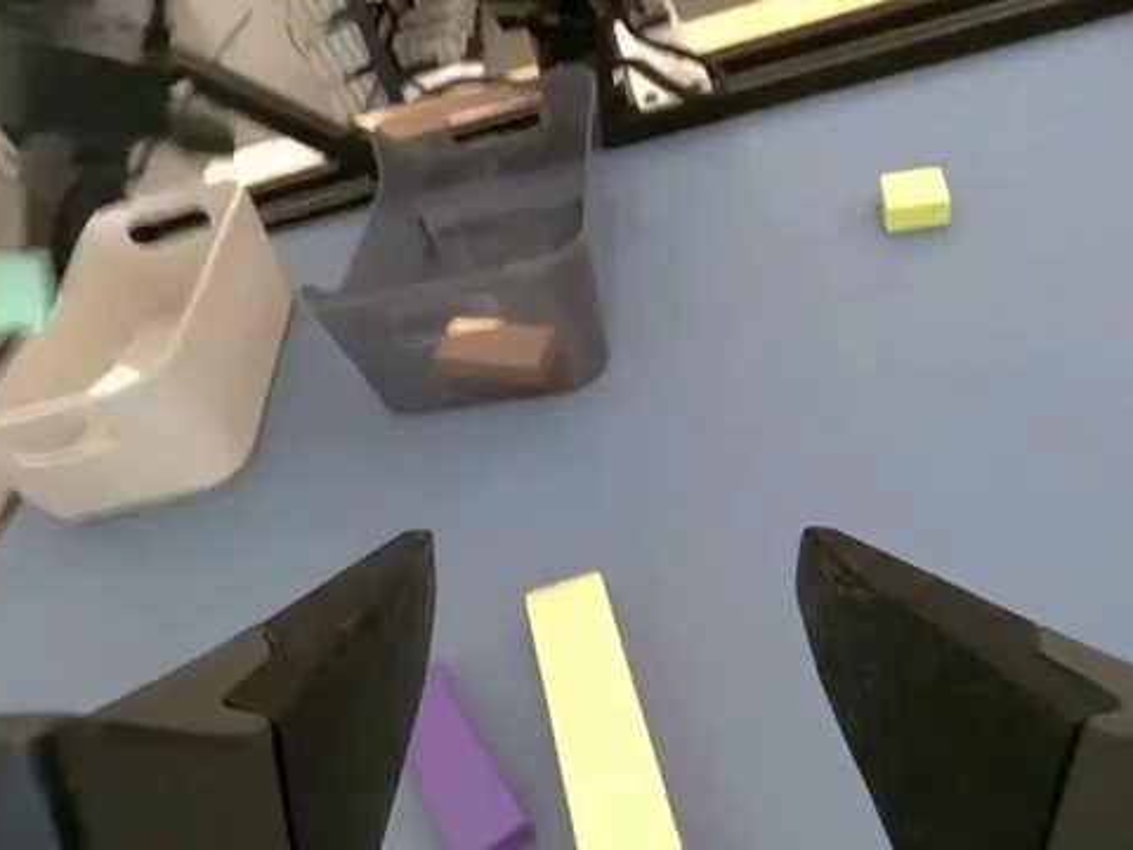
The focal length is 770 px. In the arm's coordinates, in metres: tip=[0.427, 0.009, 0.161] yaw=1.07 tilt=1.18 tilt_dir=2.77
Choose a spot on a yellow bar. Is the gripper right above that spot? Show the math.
Yellow bar: at (600, 707)
Where the gripper would land: below the image
Error right in the image ≈ -0.033 m
Error up in the image ≈ 0.048 m
Image right, in the arm's axes = (cos(yaw), sin(yaw)) = (cos(1.07), sin(1.07)) = (0.480, 0.877)
Image up, in the arm's axes = (-sin(yaw), cos(yaw)) = (-0.877, 0.480)
Move = error right × image right + error up × image up = -0.033 × (0.480, 0.877) + 0.048 × (-0.877, 0.480) = (-0.058, -0.006) m
Target = tip + move = (0.427, 0.009) + (-0.058, -0.006) = (0.369, 0.003) m
Distance to move = √((-0.058)² + (-0.006)²) = 0.058 m
Lined up (within 0.02 m)? 0.058 ≥ 0.02, so no
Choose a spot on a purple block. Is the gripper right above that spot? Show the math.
Purple block: at (463, 761)
Where the gripper would land: below the image
Error right in the image ≈ -0.080 m
Error up in the image ≈ 0.037 m
Image right, in the arm's axes = (cos(yaw), sin(yaw)) = (cos(1.07), sin(1.07)) = (0.480, 0.877)
Image up, in the arm's axes = (-sin(yaw), cos(yaw)) = (-0.877, 0.480)
Move = error right × image right + error up × image up = -0.080 × (0.480, 0.877) + 0.037 × (-0.877, 0.480) = (-0.071, -0.052) m
Target = tip + move = (0.427, 0.009) + (-0.071, -0.052) = (0.356, -0.043) m
Distance to move = √((-0.071)² + (-0.052)²) = 0.088 m
Lined up (within 0.02 m)? 0.088 ≥ 0.02, so no
